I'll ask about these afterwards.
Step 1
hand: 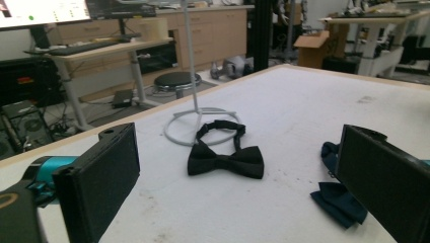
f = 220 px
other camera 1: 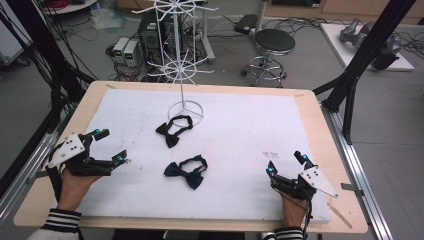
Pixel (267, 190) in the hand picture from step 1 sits 252mm from the camera.
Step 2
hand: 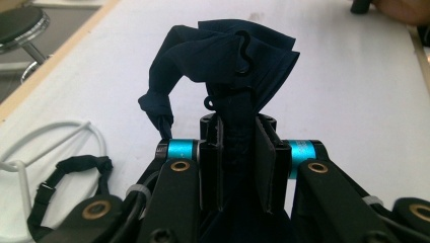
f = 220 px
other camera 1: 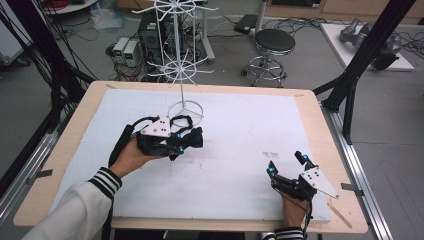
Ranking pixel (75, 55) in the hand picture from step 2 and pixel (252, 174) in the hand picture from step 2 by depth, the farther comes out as pixel (75, 55) in the hand picture from step 2.
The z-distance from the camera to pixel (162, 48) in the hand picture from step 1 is 2795mm.
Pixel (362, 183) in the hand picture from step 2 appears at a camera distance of 191mm.
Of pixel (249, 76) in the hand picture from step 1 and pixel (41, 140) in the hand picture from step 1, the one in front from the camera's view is pixel (249, 76) in the hand picture from step 1.
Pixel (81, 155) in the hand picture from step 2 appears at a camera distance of 247mm.
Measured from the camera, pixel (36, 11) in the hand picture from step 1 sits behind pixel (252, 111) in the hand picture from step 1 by 848mm.
